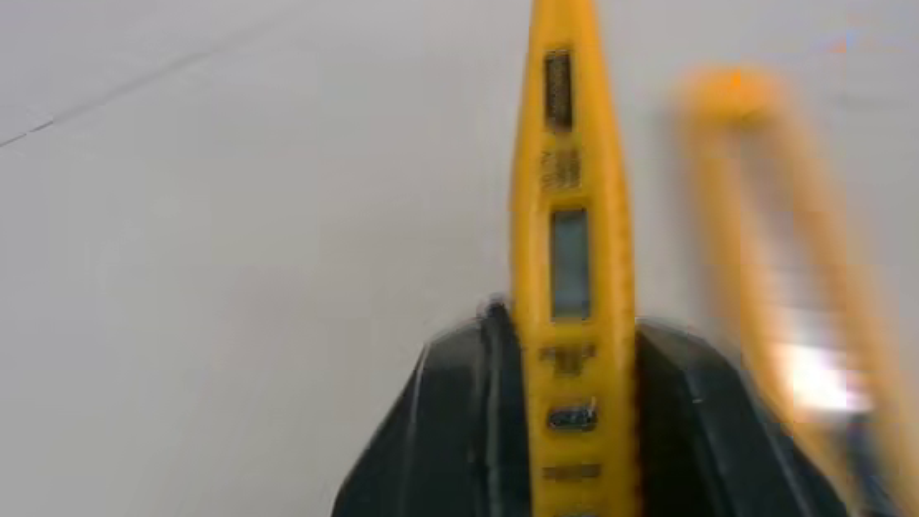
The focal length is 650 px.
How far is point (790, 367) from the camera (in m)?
0.14
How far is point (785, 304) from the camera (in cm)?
15.0
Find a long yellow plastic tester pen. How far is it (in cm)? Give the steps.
Location: (571, 243)
Opposite edges: (515, 273), (632, 267)
Size in pixels = √((632 − 515)² + (273 − 267)²) = 117 px
Real size ≈ 1.6 cm
Depth = focal length × real size ÷ size in pixels = 650 × 1.6 ÷ 117 = 8.9 cm
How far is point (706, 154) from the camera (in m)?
0.17
